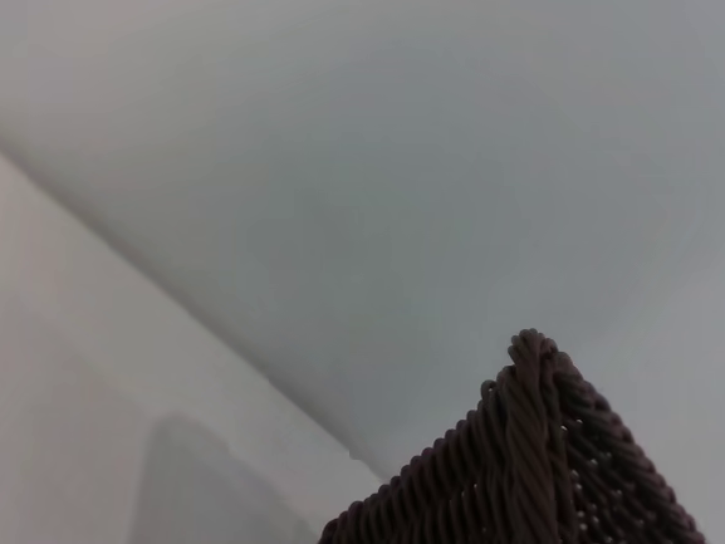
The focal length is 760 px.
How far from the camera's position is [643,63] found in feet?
1.302

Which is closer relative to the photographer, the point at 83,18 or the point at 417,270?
the point at 83,18

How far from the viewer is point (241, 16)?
1.088 ft

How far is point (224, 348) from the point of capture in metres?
0.420

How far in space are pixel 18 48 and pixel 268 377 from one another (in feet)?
0.739

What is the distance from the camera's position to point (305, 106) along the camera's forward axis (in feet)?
1.188

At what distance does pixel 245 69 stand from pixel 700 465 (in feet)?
1.626

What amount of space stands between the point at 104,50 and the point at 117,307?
111mm

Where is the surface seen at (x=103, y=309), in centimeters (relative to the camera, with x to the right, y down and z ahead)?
(-11.2, 1.6, 32.9)

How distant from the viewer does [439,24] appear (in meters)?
0.356

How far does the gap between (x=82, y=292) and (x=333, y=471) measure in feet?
0.671

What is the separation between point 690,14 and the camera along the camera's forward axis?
0.387 meters

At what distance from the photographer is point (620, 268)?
0.478m

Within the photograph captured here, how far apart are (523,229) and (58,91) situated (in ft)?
0.833

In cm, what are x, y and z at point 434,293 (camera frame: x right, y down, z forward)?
(4.2, 1.3, 45.1)

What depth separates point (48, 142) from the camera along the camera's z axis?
1.118 feet

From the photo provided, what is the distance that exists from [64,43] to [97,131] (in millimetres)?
40

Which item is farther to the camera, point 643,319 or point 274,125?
point 643,319

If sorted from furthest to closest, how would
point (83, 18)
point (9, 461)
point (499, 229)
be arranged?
point (499, 229), point (83, 18), point (9, 461)

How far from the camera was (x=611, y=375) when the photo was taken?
0.537 metres

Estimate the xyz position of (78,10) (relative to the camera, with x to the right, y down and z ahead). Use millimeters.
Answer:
(-116, -107, 314)

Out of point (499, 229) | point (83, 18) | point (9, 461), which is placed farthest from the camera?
point (499, 229)

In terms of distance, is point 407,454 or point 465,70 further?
point 407,454
